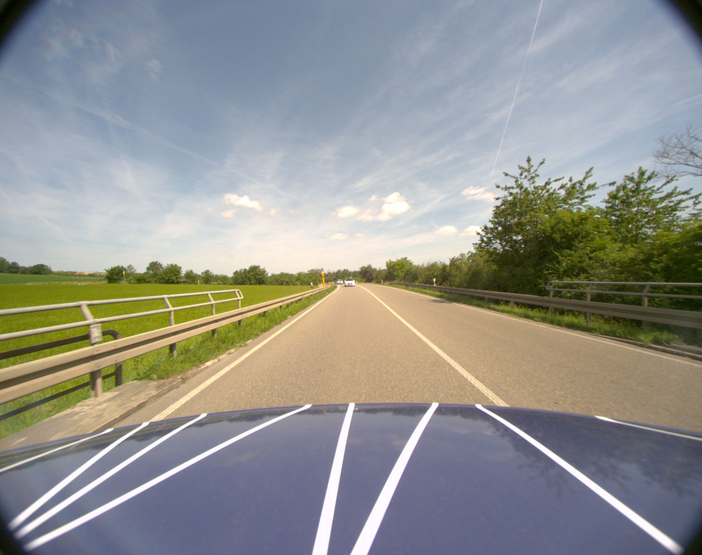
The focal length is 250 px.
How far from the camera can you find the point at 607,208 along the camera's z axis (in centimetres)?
1299

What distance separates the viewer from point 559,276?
1030 cm

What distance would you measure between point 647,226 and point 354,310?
14.1m

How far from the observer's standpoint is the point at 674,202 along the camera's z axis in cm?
1157

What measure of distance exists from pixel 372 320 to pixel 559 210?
10.7m

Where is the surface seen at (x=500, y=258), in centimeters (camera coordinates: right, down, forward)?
(871, -127, 1453)

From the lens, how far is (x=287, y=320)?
9.73m

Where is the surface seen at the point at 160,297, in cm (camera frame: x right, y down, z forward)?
(-2642, 244, 3396)

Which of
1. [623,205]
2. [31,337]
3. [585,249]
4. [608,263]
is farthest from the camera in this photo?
[31,337]

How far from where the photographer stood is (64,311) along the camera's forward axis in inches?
856

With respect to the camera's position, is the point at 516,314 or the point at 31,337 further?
the point at 31,337

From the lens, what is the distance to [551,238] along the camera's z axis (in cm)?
1096

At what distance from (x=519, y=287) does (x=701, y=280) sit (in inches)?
219

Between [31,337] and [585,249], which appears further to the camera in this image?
[31,337]

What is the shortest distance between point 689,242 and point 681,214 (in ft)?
18.9

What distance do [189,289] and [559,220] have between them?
58521 mm

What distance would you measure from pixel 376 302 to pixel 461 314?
242 inches

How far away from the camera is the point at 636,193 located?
1189 centimetres

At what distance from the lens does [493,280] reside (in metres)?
14.3

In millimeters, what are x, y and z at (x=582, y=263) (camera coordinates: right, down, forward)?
(9090, -676, 9744)

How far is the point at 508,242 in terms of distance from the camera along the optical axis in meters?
14.4

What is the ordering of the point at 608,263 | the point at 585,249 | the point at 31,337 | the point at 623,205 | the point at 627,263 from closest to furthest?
the point at 627,263 < the point at 608,263 < the point at 585,249 < the point at 623,205 < the point at 31,337

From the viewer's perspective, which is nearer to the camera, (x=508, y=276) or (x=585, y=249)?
(x=585, y=249)
